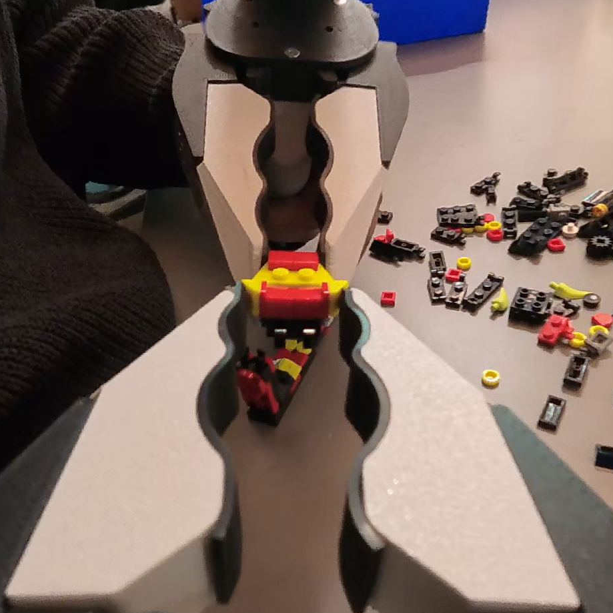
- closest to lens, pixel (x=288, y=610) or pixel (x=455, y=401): pixel (x=455, y=401)
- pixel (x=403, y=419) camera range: 89 millimetres
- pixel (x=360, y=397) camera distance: 106 millimetres
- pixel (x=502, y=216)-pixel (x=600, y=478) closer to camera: pixel (x=600, y=478)
